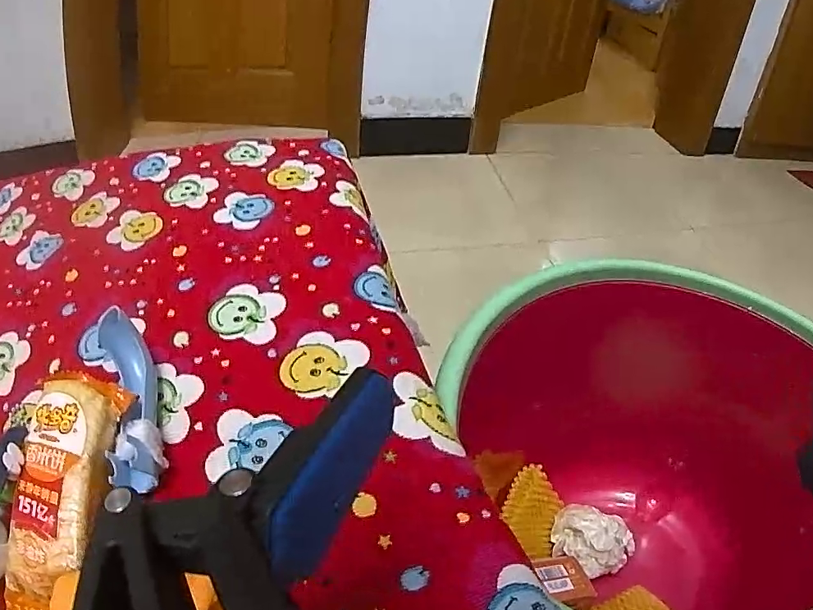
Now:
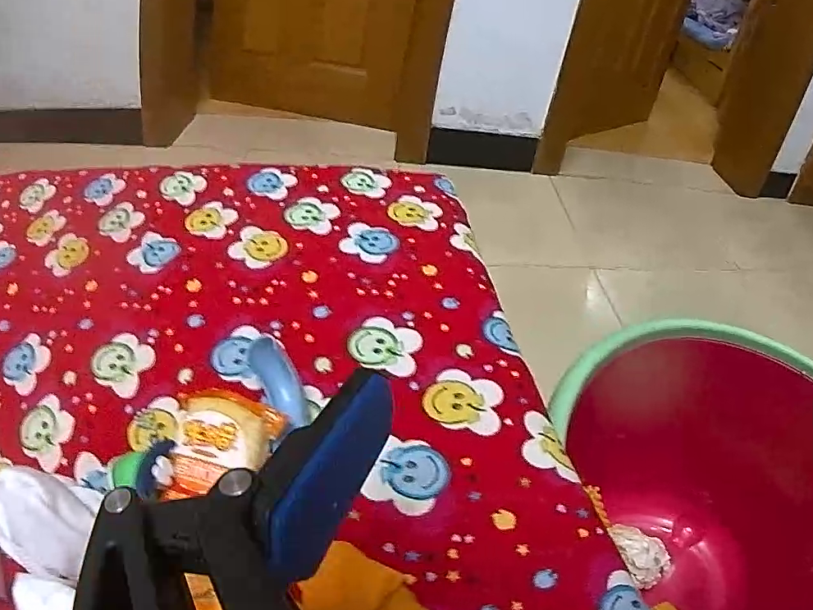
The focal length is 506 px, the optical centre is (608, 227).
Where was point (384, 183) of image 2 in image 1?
[268, 151]
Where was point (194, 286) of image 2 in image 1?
[71, 276]
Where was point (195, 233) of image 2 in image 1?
[79, 225]
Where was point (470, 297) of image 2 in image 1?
[343, 253]
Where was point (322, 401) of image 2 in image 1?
[178, 378]
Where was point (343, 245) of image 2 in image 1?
[217, 215]
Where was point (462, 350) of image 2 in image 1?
[328, 309]
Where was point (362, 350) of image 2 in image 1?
[222, 320]
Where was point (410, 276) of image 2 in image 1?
[282, 238]
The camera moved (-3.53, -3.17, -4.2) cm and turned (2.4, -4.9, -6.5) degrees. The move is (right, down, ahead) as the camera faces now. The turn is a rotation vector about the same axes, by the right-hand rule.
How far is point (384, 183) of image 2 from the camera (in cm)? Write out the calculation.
Match in image 1: (268, 151)
Lens distortion: too large to triangulate
Depth by eye ≈ 35.3 cm
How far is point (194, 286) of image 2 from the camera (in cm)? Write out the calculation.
Match in image 1: (71, 276)
Lens distortion: too large to triangulate
Depth by eye ≈ 20.8 cm
